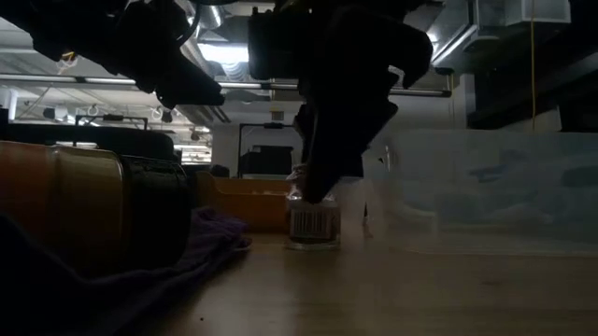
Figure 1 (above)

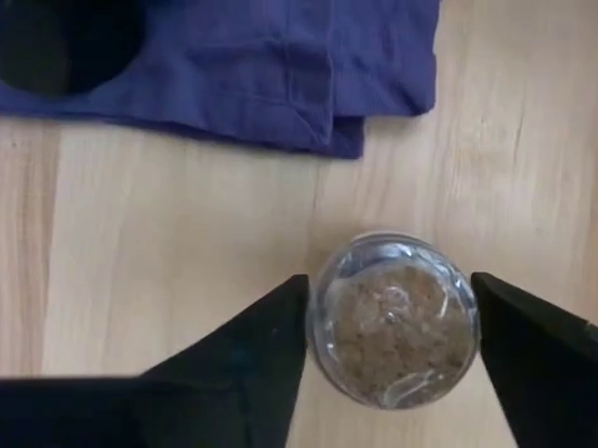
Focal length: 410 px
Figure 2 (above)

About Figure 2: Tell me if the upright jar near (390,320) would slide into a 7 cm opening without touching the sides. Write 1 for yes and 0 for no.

1

